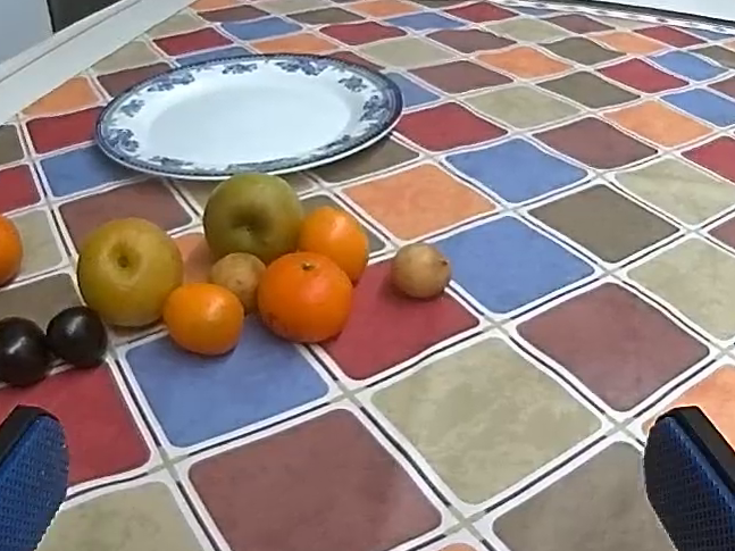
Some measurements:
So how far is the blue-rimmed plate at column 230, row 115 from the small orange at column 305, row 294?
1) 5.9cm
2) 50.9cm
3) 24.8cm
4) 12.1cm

3) 24.8cm

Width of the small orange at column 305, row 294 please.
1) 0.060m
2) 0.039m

2) 0.039m

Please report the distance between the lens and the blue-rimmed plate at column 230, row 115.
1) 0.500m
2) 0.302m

1) 0.500m

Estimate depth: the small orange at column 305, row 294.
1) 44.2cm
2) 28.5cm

2) 28.5cm

